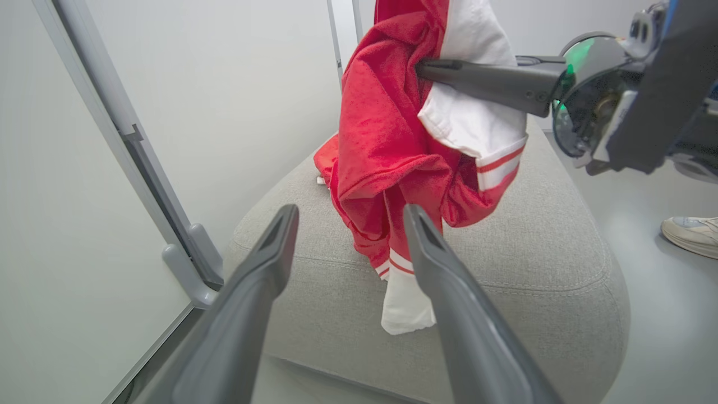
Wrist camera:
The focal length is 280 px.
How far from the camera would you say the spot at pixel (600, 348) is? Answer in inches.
10.1 inches.
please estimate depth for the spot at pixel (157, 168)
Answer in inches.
22.9 inches.
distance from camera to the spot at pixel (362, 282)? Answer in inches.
12.9 inches.
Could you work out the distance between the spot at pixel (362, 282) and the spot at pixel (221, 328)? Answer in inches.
11.0 inches.
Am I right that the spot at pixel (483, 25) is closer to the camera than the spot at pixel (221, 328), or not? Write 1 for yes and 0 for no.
0
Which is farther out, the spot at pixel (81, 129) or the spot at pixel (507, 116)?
The spot at pixel (81, 129).
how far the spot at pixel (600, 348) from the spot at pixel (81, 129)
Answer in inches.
31.1 inches.
